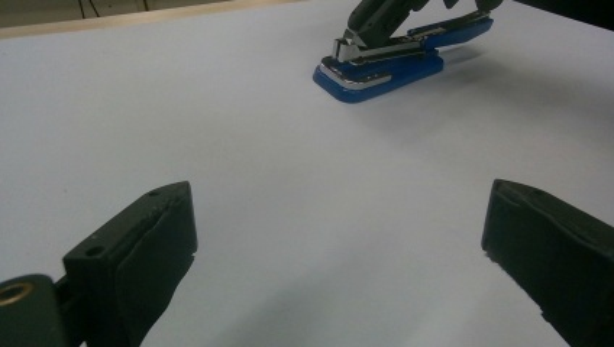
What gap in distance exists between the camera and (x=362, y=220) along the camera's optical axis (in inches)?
7.03

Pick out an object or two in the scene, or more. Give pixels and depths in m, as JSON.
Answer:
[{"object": "stapler", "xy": [380, 68], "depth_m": 0.274}]

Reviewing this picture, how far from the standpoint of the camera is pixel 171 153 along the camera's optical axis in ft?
0.669

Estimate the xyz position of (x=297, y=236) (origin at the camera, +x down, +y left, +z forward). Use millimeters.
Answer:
(33, 5, 168)

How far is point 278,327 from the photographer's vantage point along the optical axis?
0.442 feet

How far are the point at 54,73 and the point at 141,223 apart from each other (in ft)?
0.904

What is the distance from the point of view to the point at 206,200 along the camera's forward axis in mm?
179

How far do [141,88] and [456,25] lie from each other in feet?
1.006

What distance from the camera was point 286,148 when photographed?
21.7 cm

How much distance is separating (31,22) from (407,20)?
1.272 meters

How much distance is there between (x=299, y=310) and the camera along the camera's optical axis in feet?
0.461

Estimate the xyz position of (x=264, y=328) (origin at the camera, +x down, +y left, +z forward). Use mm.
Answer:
(67, 18, 134)

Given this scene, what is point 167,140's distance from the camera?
0.212 m

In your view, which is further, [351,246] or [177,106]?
[177,106]

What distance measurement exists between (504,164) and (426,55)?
0.137 m

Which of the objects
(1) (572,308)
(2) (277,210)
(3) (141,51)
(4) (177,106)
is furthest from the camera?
(3) (141,51)

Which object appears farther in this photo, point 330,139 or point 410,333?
point 330,139

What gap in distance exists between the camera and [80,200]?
0.172m
